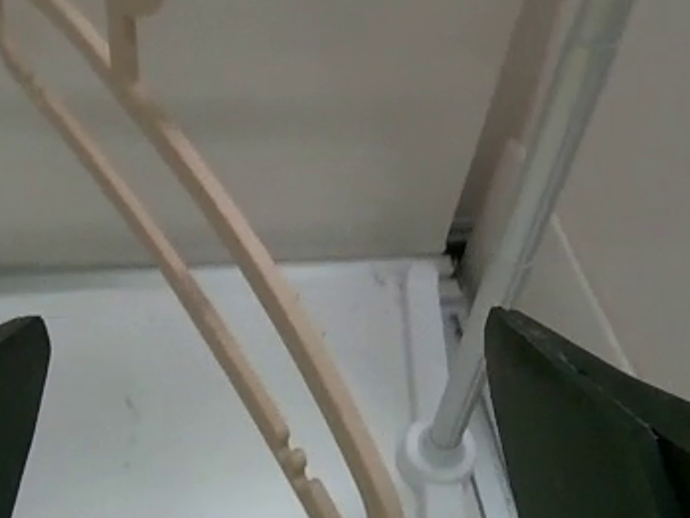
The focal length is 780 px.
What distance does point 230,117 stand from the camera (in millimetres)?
619

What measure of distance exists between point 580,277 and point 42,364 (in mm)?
486

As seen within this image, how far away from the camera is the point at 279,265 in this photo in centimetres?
73.7

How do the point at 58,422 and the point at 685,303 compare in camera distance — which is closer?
the point at 685,303

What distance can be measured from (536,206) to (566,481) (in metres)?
0.294

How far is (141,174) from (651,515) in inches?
23.96

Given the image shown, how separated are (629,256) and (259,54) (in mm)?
296

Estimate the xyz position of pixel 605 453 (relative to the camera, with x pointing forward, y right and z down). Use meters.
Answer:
(0.097, 0.031, 0.023)

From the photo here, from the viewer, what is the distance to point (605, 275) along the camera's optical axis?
1.787ft

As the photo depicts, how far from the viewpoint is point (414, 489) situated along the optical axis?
23.67 inches

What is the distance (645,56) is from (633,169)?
70mm

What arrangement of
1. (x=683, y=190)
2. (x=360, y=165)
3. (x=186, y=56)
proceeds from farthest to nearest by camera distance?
1. (x=360, y=165)
2. (x=186, y=56)
3. (x=683, y=190)

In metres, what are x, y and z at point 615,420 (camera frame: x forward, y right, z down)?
(0.094, 0.031, 0.019)

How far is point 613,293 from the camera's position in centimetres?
53.5

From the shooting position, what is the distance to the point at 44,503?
1.823 ft

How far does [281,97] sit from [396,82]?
9.2 centimetres

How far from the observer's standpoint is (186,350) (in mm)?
657

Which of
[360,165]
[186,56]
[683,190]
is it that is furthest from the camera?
[360,165]

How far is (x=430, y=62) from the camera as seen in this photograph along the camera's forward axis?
1.999 feet

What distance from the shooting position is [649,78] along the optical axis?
482mm

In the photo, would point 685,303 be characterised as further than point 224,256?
No

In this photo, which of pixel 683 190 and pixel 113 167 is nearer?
pixel 683 190

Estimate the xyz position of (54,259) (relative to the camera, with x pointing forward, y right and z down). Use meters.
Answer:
(0.704, -0.268, 0.001)
